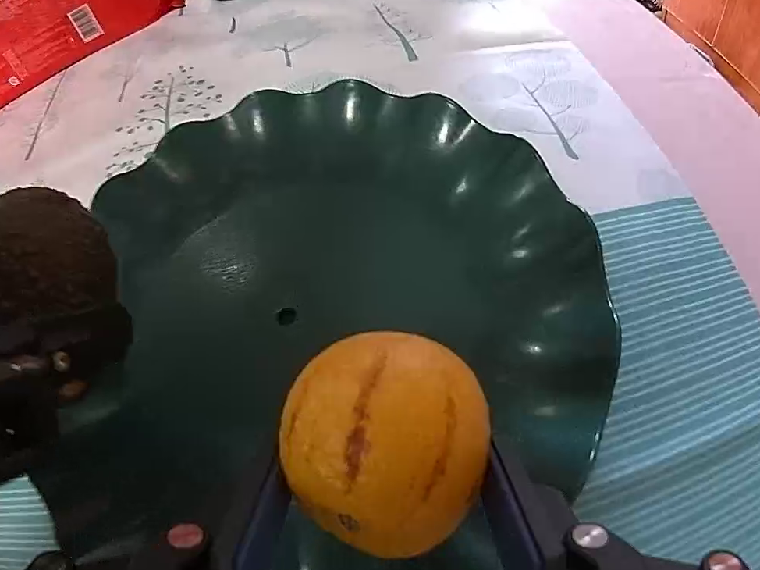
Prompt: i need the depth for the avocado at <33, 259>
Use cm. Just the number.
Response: 10.8

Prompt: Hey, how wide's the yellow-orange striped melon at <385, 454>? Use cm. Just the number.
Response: 4.8

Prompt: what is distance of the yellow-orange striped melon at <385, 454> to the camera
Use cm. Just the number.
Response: 9.0

